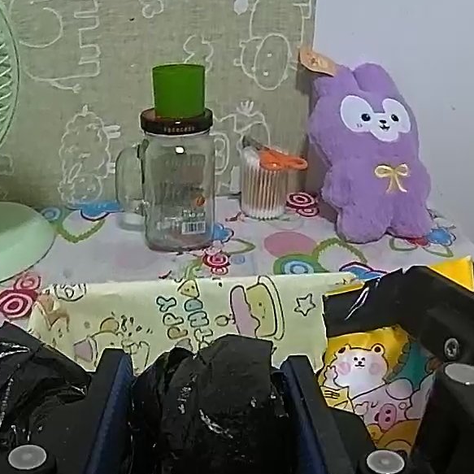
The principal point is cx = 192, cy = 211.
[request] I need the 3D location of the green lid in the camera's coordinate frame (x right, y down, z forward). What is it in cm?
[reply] (-2.0, -14.3, 45.6)
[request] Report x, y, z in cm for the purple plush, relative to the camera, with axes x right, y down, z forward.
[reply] (17.9, -13.0, 53.6)
